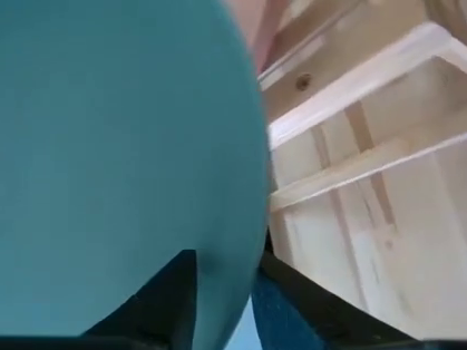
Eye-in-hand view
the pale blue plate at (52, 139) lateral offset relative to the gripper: 0.063 meters left
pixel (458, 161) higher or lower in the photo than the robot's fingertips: higher
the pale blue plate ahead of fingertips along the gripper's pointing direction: 0.036 meters
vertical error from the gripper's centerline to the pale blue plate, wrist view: 0.032 meters up
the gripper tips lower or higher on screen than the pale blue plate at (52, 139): lower
